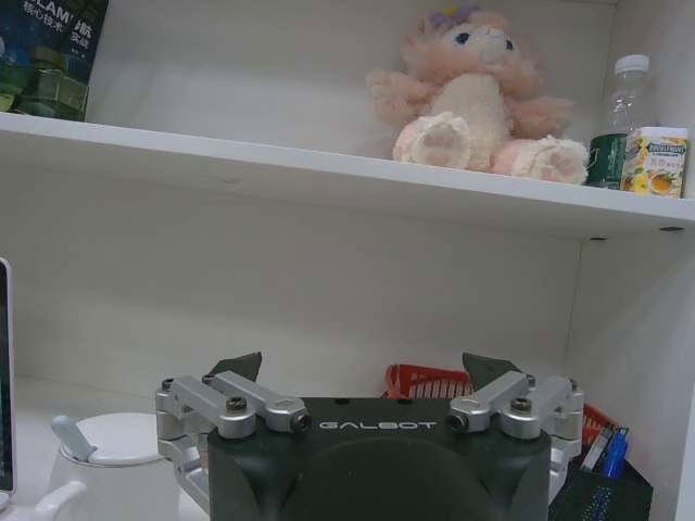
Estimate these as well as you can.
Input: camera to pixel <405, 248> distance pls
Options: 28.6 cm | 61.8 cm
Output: 61.8 cm
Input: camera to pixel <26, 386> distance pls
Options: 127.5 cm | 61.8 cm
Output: 61.8 cm
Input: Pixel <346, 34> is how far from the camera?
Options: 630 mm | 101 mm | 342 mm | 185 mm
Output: 630 mm
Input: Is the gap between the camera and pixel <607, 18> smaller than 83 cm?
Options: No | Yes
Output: Yes
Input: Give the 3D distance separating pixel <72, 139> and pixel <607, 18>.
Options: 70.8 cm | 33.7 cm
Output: 70.8 cm
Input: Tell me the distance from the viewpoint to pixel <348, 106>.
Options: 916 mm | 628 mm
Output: 628 mm
